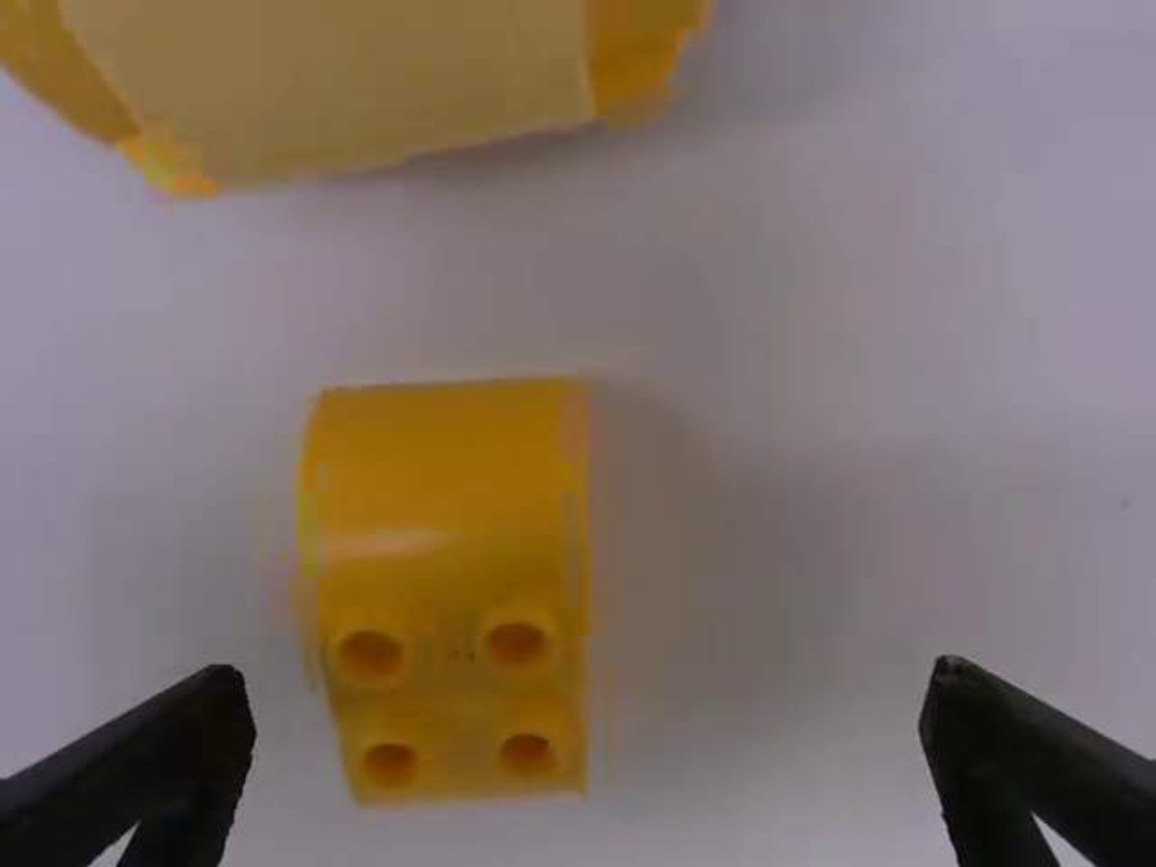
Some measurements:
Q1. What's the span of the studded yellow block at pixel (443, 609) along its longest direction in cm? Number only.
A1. 5

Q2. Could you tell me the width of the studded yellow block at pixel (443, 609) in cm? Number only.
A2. 3

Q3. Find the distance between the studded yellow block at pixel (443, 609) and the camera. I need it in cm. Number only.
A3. 8

